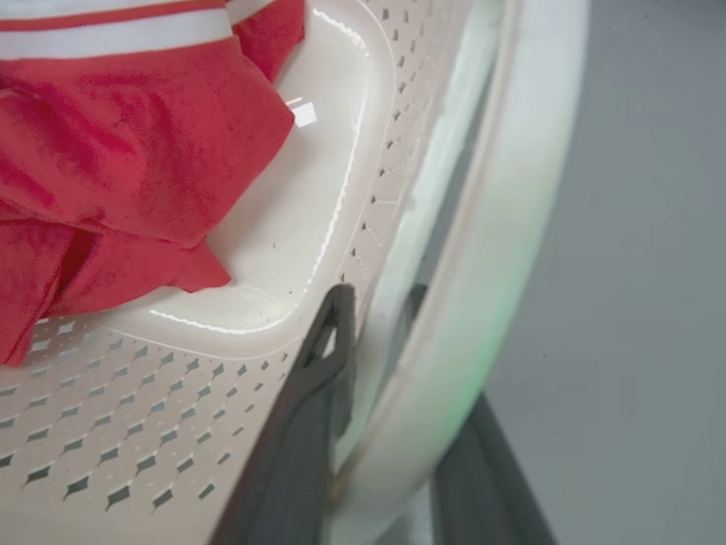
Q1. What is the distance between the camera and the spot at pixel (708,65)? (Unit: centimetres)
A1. roughly 40.5 cm

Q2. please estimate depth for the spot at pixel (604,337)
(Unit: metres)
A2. roughly 0.414 m

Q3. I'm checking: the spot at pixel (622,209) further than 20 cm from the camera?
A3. yes

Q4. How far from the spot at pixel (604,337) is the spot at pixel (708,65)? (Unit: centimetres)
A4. roughly 25.9 cm

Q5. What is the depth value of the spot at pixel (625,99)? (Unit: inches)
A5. roughly 16.1 in

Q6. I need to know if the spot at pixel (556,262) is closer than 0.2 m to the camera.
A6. no

